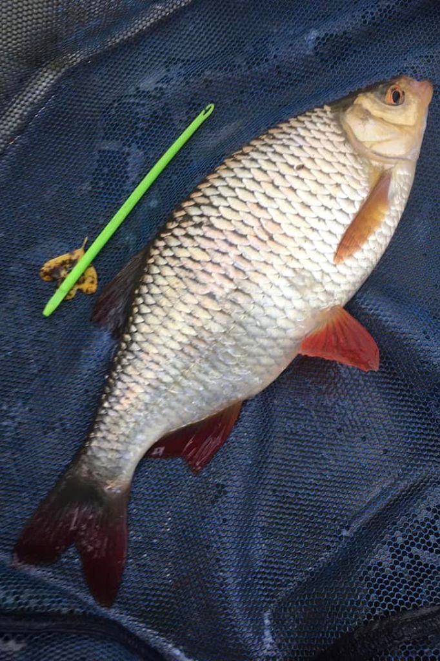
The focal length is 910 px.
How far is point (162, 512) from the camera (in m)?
0.473
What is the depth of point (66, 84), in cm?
52.6
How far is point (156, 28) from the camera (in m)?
0.529
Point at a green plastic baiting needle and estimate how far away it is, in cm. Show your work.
Location: (124, 212)
Opposite edges: (43, 313), (211, 103)
Size in pixels = sqrt((211 - 43)**2 + (313 - 103)**2) = 269 px
Real size ~ 14.8 cm
Depth = focal length * real size / size in pixels = 910 * 14.8 / 269 = 50.1 cm
